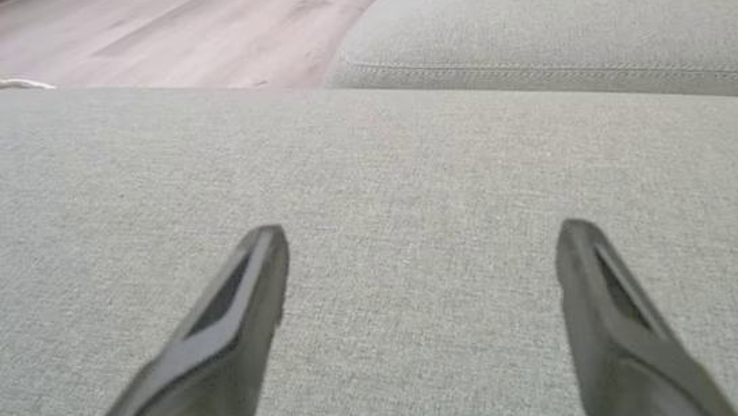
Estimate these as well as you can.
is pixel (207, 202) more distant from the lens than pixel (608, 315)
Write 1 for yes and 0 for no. 1
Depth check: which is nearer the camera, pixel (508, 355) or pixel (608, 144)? Pixel (508, 355).
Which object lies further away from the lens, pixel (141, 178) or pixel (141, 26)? Pixel (141, 26).
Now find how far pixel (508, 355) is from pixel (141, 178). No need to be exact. 22 cm.
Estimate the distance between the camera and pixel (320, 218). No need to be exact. 31 cm.
